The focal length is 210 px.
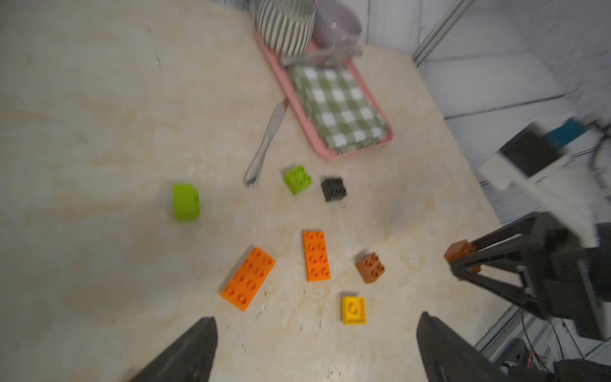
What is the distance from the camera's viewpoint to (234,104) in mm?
342

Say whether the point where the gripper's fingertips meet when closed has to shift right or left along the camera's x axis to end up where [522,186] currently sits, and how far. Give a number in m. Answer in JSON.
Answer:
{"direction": "right", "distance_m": 0.169}

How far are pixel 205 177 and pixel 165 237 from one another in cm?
8.3

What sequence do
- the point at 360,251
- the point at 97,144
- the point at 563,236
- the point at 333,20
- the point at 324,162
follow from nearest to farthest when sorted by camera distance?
the point at 563,236 < the point at 97,144 < the point at 360,251 < the point at 324,162 < the point at 333,20

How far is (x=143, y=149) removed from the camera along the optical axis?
260 mm

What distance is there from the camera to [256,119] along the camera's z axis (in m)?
0.35

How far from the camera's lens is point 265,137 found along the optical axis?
1.120 ft

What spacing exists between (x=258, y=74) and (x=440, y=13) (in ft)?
1.99

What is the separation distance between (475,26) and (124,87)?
806 millimetres

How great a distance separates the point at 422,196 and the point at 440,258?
0.403 ft

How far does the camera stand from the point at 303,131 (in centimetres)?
38.1

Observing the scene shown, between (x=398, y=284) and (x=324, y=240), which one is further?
(x=398, y=284)

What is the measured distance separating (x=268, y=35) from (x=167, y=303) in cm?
41.3

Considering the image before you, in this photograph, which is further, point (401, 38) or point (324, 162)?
point (401, 38)

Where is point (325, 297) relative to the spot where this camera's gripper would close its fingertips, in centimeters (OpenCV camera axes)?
(1.7, 7.0, 19.5)

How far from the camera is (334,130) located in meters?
0.40

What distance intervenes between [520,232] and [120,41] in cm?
53.5

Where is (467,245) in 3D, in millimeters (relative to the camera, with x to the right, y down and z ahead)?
(174, 46, 241)

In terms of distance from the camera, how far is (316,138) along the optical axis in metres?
0.38

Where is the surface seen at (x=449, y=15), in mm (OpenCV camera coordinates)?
(387, -497, 607)

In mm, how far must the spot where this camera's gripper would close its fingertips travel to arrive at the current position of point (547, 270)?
188

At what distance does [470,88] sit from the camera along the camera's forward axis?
59.6 cm

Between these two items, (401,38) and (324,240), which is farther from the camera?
(401,38)

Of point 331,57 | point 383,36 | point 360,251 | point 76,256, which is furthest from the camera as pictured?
point 383,36

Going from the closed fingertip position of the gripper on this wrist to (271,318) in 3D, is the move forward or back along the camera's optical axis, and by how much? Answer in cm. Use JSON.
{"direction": "forward", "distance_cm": 15.7}

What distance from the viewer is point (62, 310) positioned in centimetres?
18.4

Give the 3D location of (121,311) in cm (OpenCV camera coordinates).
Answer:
(-17.9, 9.6, 20.0)
